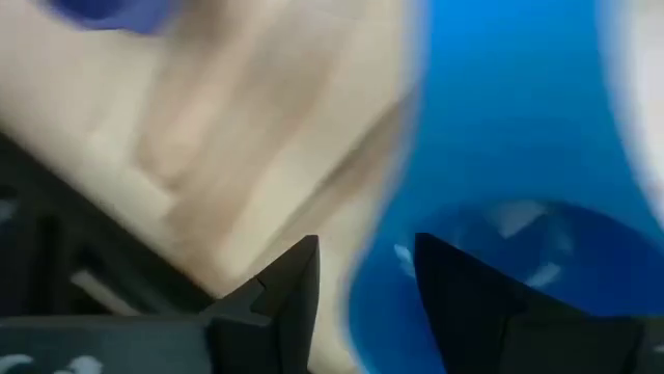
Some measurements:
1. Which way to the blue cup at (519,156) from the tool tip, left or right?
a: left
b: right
b
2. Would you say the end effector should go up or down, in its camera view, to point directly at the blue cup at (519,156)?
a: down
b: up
b
